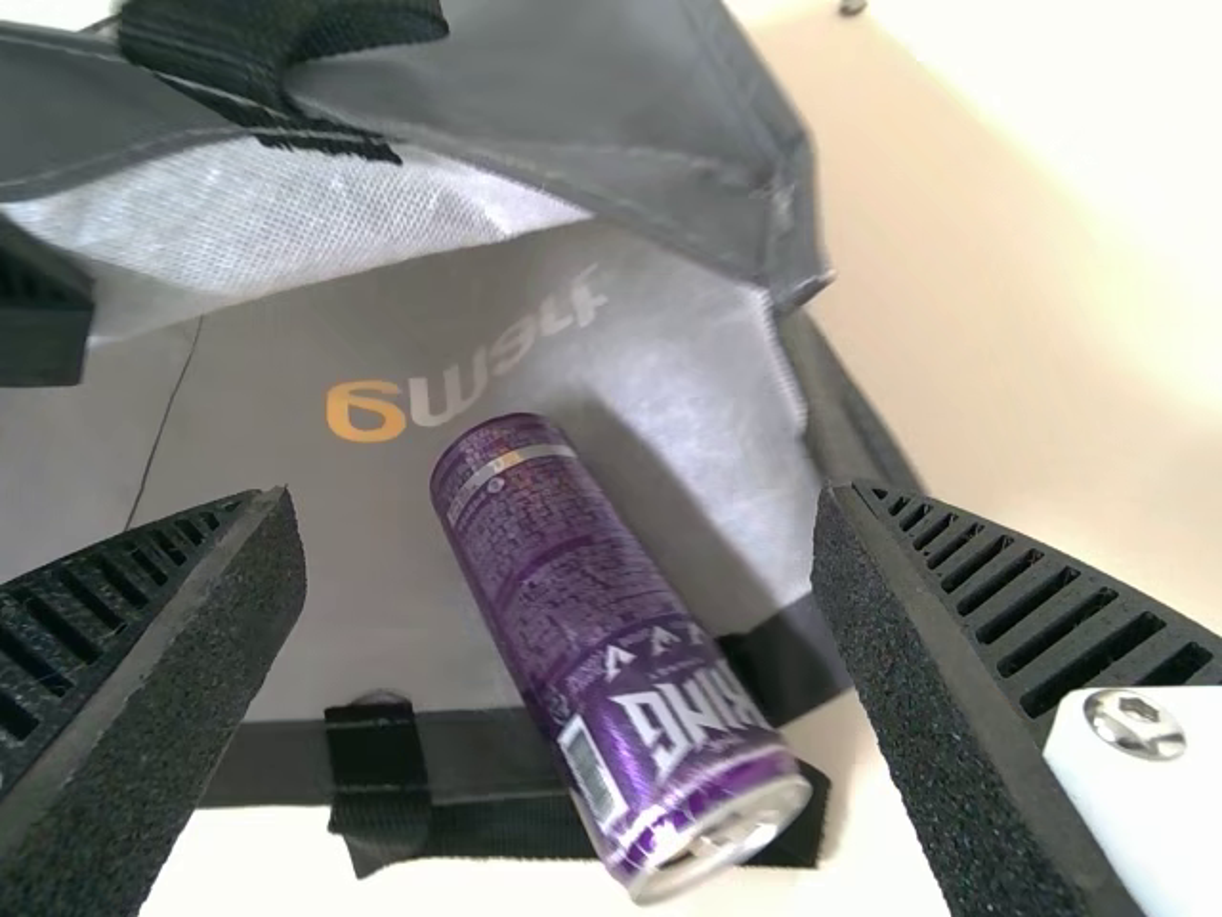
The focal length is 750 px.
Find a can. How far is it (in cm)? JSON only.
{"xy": [602, 652], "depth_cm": 22.3}
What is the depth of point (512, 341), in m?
0.369
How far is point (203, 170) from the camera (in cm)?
13.8
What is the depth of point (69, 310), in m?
0.138
